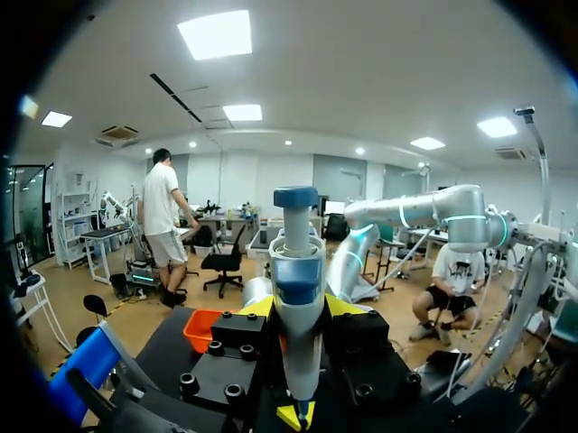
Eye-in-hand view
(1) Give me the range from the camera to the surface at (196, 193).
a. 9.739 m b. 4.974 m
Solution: b.
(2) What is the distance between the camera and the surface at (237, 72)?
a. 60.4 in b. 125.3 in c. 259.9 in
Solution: a.
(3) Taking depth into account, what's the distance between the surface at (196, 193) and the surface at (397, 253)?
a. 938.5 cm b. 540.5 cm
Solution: b.
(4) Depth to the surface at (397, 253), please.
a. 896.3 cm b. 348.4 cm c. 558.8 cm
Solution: b.
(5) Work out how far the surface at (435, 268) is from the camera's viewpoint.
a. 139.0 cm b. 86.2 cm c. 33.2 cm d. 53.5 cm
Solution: a.
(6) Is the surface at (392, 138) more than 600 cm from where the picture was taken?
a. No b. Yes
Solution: a.
